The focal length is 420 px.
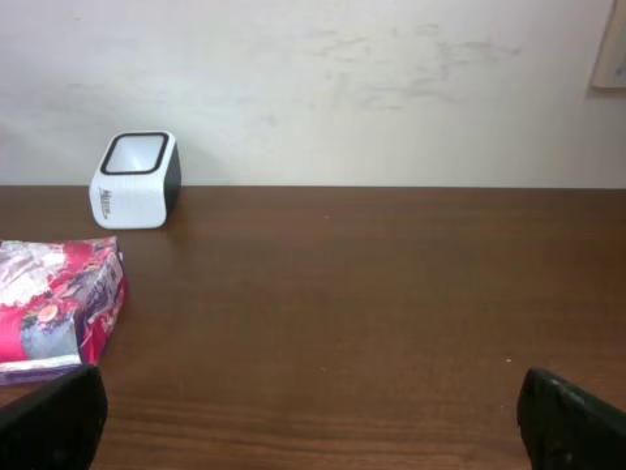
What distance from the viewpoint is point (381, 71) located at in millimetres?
551

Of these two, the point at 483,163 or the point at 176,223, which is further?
the point at 483,163

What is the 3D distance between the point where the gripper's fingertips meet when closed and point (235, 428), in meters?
0.213

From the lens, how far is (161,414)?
0.289 m

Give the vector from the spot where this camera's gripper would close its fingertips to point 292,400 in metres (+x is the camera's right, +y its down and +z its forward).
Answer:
(-0.013, 0.082, 0.203)

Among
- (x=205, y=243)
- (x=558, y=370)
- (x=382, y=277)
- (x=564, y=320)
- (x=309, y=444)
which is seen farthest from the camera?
(x=205, y=243)

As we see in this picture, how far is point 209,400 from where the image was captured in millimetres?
299

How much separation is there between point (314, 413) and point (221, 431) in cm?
6.3

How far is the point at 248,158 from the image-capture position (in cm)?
62.0

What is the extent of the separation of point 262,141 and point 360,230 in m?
0.206

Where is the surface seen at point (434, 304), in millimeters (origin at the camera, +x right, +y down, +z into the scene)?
(111, 64, 387)

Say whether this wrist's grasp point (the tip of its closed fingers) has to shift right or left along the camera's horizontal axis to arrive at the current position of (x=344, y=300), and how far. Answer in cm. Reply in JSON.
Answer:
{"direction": "right", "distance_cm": 3.1}

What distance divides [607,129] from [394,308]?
0.433m

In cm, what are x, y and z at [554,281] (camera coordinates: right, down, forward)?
(23.8, 4.6, 41.7)

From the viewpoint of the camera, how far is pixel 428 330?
1.173 ft

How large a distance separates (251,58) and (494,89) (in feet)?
1.059

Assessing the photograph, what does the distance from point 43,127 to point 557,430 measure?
716mm

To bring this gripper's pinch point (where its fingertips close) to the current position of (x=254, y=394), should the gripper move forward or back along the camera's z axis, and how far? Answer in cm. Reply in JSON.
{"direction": "forward", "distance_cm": 20.8}

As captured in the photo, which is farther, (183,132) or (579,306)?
(183,132)

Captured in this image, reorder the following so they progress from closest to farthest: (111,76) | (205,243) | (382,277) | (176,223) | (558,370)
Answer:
1. (558,370)
2. (382,277)
3. (205,243)
4. (176,223)
5. (111,76)

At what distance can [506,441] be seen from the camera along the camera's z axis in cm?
26.8

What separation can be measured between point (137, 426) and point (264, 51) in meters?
0.454

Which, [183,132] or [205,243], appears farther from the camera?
[183,132]

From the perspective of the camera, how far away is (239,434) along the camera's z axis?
27.5 centimetres

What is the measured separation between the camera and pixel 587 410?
73mm

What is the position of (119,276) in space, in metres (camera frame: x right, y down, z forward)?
(-0.174, 0.037, 0.377)

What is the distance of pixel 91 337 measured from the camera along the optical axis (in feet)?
1.037
